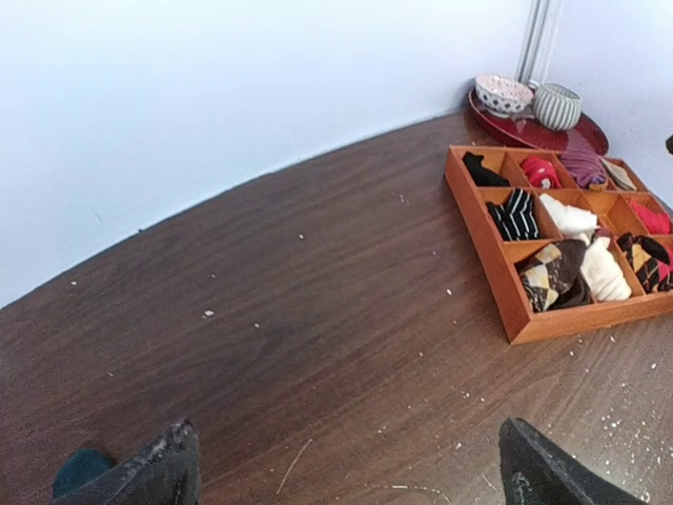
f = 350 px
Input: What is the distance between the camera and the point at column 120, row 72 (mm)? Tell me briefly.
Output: About 289 mm from the camera.
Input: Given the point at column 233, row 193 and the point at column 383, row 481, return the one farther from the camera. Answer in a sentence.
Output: The point at column 233, row 193 lies farther out.
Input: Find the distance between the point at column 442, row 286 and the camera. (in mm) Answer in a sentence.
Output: It's about 367 mm away.
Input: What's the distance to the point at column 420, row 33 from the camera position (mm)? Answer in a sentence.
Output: The point at column 420, row 33 sits about 474 mm away.
